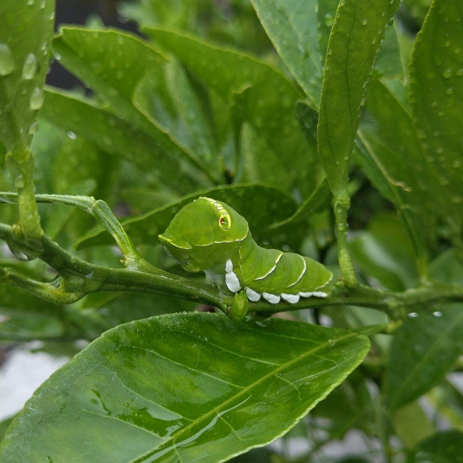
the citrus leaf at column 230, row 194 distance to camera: 18.1 centimetres
